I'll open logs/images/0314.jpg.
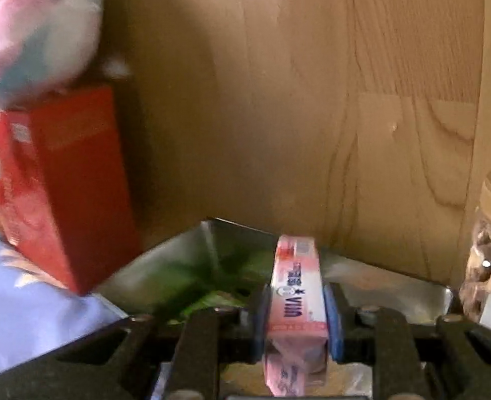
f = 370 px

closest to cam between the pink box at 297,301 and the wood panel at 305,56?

the pink box

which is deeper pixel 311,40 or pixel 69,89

pixel 69,89

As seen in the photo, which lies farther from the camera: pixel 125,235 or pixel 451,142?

pixel 125,235

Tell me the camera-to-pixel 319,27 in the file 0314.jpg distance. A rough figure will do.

24 centimetres

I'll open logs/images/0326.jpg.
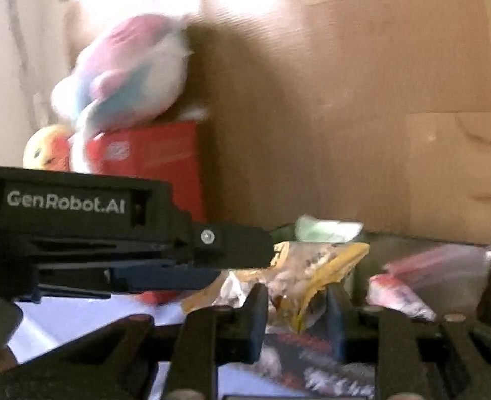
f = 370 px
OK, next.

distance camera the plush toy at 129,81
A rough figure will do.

37 centimetres

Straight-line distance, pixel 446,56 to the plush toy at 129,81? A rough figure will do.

31 centimetres

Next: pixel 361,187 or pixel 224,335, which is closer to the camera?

pixel 224,335

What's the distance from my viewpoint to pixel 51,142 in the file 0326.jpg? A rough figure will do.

50 centimetres

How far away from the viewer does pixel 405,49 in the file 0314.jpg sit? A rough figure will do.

22 centimetres

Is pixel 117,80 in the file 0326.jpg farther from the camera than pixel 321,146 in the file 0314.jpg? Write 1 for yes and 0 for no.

1

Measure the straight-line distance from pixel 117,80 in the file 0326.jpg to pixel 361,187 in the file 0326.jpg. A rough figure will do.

27 centimetres

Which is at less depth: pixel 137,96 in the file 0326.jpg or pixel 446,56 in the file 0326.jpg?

pixel 446,56 in the file 0326.jpg

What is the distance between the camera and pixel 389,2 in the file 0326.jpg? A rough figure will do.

29 centimetres

